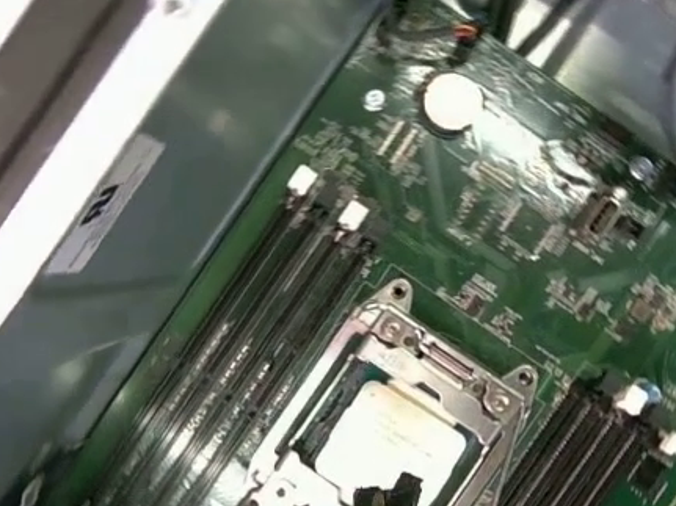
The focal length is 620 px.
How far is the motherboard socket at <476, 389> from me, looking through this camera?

The range from the camera to the motherboard socket at <476, 389> is 223 mm.

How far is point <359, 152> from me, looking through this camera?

The range from the camera to point <359, 152> is 227 mm.

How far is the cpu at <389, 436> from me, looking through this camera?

The range from the camera to the cpu at <389, 436> is 217 mm.

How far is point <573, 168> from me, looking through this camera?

The range from the camera to point <573, 168> is 228 mm.

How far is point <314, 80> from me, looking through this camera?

The range from the camera to point <314, 80> is 214 mm.

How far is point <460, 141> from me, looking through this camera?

The range from the camera to point <460, 141> is 227 mm.

